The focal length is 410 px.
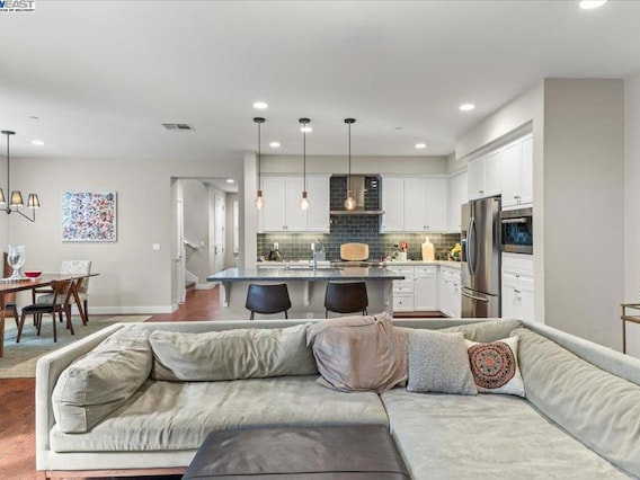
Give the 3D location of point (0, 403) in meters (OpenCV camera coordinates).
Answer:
(-2.58, 1.32, 3.31)

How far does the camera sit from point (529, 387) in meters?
2.17

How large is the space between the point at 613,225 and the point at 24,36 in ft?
16.2

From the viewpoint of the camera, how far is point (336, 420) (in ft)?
6.51

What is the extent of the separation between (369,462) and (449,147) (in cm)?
564

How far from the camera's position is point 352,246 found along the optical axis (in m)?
7.26

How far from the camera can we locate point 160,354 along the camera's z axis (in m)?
2.44

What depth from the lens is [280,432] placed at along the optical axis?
1.82 metres

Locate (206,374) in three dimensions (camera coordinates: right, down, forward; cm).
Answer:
(-67, 79, 241)

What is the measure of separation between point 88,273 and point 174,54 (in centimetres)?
461

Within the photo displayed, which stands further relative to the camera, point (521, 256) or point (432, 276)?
point (432, 276)

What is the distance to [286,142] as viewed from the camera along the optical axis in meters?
6.05

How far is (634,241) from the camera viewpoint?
354cm

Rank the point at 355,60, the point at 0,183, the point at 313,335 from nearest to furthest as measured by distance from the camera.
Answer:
the point at 313,335, the point at 355,60, the point at 0,183

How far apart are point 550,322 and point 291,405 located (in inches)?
106

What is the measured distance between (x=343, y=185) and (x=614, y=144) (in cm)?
431

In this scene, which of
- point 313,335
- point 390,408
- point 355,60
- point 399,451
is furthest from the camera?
point 355,60

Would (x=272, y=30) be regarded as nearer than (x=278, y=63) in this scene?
Yes

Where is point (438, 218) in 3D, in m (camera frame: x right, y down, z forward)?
(2.10, -0.39, 7.19)

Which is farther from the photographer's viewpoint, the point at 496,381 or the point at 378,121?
the point at 378,121

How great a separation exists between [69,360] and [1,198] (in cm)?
417

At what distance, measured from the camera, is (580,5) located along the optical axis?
2.46 meters

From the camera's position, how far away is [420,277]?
6892 millimetres
